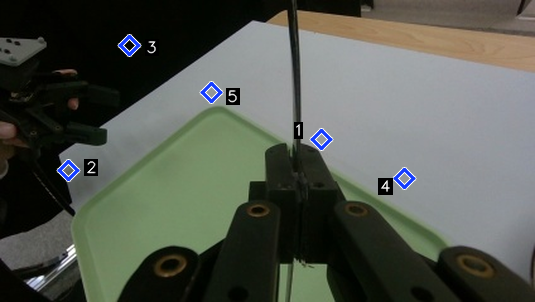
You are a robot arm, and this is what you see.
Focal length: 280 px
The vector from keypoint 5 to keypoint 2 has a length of 11.1 inches.
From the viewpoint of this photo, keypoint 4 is 10.5 inches away.
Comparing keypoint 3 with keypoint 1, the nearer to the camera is keypoint 1.
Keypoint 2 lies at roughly 18.7 inches from the camera.
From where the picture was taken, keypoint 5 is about 19.2 inches away.
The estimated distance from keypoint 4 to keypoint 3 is 43.3 inches.
